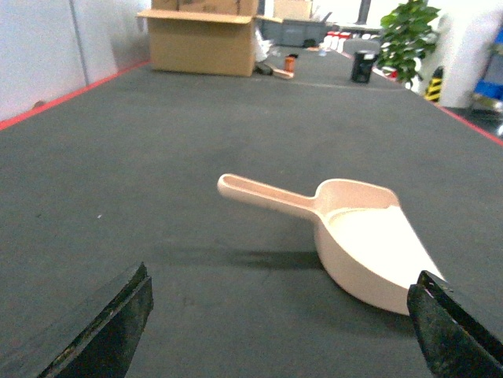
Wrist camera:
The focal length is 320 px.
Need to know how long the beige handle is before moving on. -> Somewhere around 0.121 m.
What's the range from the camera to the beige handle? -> 0.375 m.
